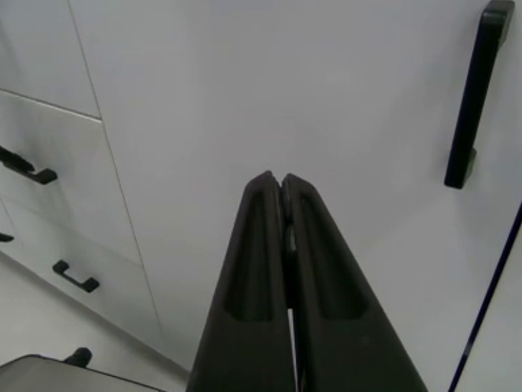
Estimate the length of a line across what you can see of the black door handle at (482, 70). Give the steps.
Real span ≈ 9.9 cm
Edges: (452, 186), (500, 1)
Apparent span = sqrt((500 - 452)^2 + (186 - 1)^2) = 191 px
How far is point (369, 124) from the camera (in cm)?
29.1
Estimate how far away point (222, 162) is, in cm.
39.2
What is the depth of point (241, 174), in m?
0.388
